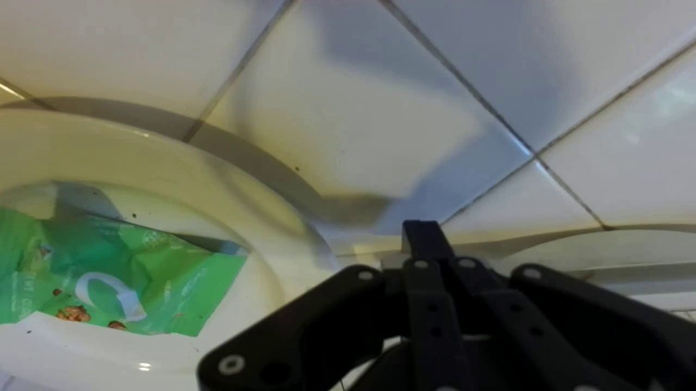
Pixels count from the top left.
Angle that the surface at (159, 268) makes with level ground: 63 deg
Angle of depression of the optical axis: 52 deg
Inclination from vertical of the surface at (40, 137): 80 deg
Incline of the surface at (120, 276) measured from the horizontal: 86 deg
